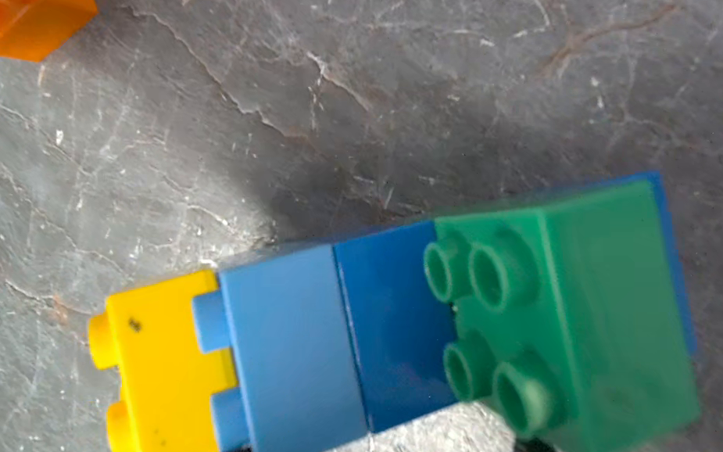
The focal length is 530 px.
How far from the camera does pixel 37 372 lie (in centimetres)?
19.6

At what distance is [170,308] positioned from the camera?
9.7cm

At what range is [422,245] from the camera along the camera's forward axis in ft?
0.314

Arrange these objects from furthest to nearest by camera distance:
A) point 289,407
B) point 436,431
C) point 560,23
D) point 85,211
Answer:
point 85,211, point 436,431, point 560,23, point 289,407

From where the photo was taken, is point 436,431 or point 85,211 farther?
point 85,211

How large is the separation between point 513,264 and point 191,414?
0.063m

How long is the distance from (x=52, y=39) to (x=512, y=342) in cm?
17.2

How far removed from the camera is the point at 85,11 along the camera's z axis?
0.167m

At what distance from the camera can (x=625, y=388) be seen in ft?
0.233

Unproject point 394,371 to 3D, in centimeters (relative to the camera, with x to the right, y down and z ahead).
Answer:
(0.6, 2.3, 9.4)

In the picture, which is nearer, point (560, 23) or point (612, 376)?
point (612, 376)

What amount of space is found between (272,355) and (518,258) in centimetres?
4.3

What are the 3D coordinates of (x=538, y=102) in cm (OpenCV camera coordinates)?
(4.2, -2.7, 12.1)

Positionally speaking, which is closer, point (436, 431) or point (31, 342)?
point (436, 431)

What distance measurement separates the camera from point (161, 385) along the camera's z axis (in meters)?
0.097

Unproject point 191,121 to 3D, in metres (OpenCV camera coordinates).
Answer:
(-0.052, -0.030, 0.160)

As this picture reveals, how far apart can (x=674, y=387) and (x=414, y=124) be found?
8.1cm

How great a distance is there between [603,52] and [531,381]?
0.255 feet

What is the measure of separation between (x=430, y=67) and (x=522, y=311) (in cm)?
7.4

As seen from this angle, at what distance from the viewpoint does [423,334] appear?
95mm

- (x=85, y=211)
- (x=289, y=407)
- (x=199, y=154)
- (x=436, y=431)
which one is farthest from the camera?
(x=85, y=211)

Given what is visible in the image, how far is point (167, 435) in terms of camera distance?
0.097m

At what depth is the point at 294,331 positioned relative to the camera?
3.53 inches
